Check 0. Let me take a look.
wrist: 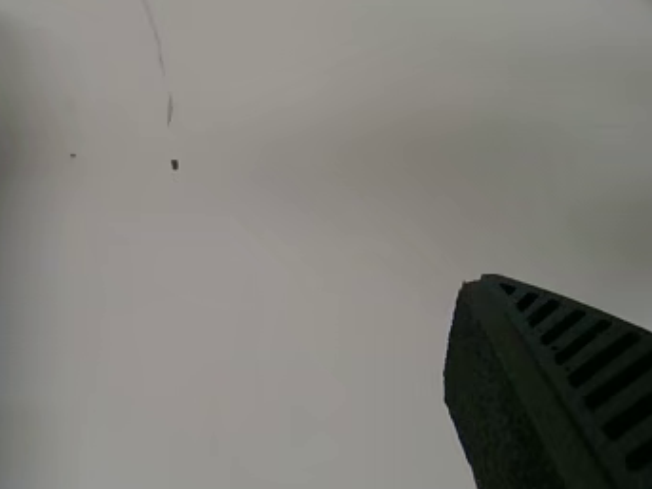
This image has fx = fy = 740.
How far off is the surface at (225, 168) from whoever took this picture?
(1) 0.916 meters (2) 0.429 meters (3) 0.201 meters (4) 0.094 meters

2

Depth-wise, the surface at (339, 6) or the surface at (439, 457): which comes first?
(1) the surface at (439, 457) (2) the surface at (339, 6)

1

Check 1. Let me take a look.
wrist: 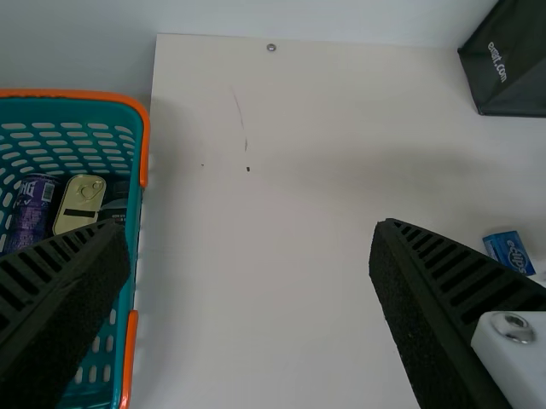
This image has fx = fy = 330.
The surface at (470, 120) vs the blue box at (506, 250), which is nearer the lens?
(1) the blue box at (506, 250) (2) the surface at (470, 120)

1

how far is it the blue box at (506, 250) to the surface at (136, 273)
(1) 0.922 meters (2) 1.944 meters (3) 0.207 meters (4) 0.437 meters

4

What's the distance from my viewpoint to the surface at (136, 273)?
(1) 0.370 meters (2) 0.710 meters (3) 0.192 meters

1

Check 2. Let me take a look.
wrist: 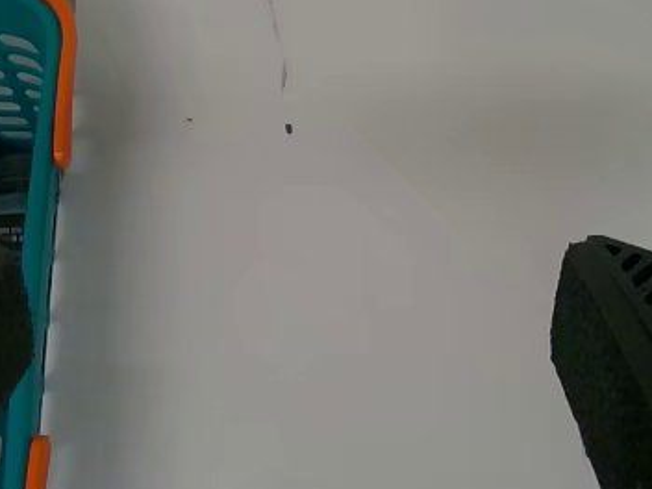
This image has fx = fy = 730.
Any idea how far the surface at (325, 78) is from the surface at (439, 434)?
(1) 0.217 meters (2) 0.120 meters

1

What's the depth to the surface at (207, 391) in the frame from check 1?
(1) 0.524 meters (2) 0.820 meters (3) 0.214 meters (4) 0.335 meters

4

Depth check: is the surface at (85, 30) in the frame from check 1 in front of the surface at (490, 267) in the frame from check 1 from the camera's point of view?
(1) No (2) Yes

1

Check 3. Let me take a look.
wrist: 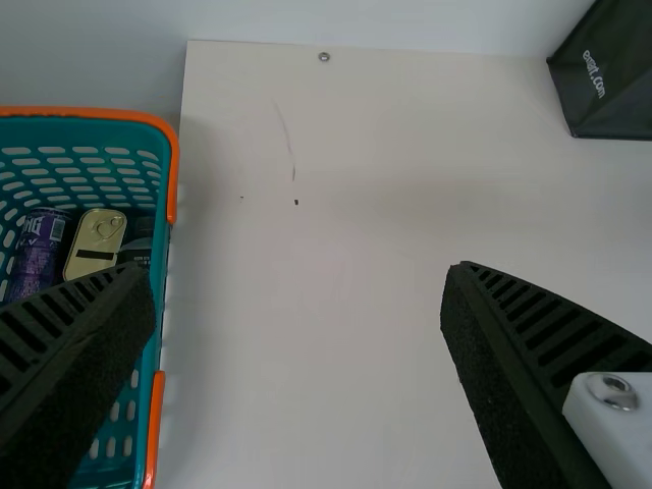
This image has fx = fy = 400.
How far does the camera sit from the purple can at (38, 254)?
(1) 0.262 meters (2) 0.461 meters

2

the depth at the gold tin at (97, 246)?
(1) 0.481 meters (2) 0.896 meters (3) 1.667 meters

1

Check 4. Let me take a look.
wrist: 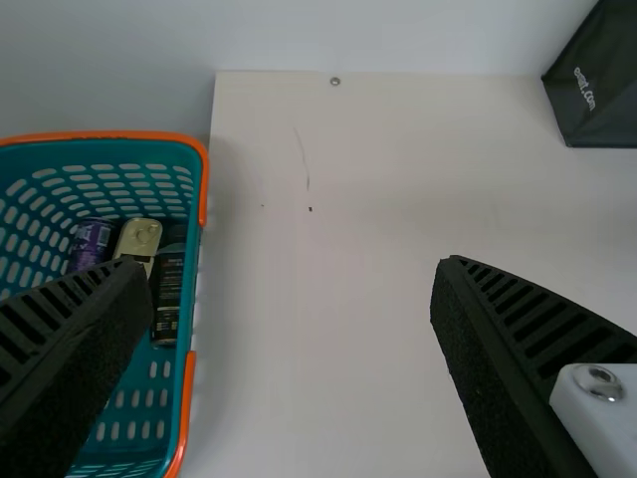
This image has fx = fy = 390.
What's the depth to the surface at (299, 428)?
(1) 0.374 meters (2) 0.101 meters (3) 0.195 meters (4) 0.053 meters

1

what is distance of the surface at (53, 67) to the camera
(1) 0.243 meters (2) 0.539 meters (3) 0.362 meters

2

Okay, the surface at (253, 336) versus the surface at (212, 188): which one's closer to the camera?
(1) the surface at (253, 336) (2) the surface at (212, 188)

1

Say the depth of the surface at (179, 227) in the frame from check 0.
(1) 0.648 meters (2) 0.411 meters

2

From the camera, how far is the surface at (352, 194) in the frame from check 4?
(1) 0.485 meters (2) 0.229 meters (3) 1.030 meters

1

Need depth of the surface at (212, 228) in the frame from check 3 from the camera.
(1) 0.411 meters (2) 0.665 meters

1

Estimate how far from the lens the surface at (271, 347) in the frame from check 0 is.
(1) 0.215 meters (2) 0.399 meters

2

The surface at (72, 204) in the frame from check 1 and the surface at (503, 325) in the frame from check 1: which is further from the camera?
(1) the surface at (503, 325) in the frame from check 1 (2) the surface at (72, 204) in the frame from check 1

2

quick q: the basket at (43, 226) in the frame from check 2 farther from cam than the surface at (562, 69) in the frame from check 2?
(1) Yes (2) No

2

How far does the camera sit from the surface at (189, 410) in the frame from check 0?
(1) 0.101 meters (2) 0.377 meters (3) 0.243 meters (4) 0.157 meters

2

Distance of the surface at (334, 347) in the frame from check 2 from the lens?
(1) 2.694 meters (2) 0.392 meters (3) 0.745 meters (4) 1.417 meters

2

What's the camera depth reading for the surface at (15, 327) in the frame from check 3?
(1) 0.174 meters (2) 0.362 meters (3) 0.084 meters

3

